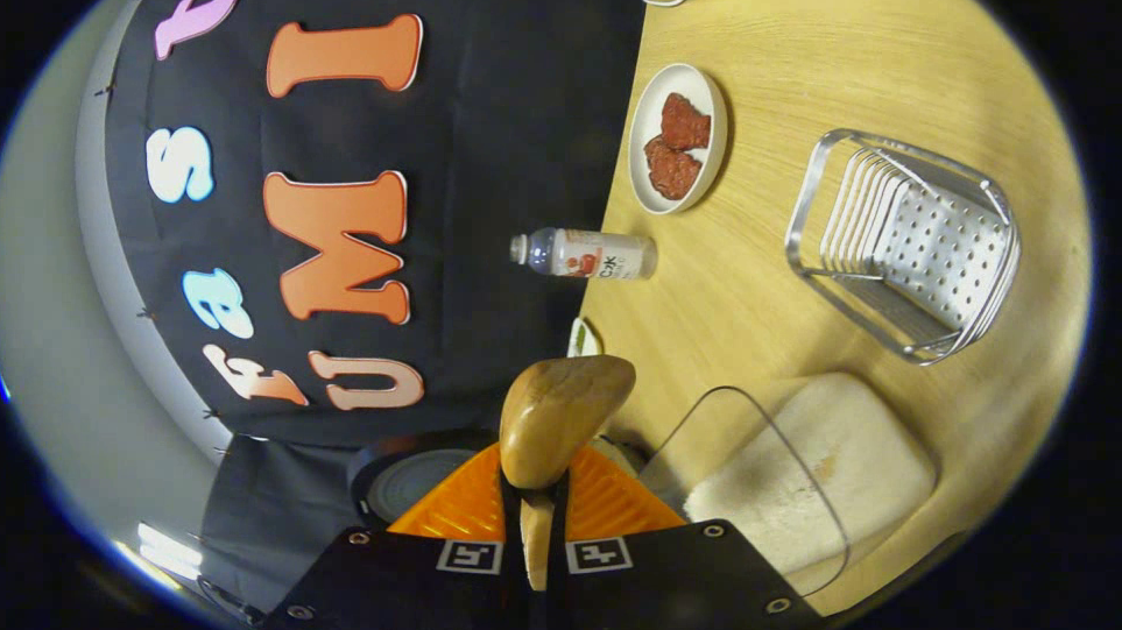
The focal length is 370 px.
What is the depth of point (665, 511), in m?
0.080
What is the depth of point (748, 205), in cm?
29.6
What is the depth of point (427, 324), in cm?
79.0
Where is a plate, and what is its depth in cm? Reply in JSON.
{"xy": [649, 125], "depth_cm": 45.5}
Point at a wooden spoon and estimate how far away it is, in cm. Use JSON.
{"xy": [557, 416], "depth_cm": 9.5}
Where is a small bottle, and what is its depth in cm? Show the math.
Location: (586, 255)
Endpoints: (509, 248), (654, 261)
Size in pixels = √((654 - 509)² + (261 - 248)²) = 146 px
Actual size ≈ 18.2 cm
Distance from the camera = focal length · actual size / size in pixels = 370 · 18.2 / 146 = 46.1 cm
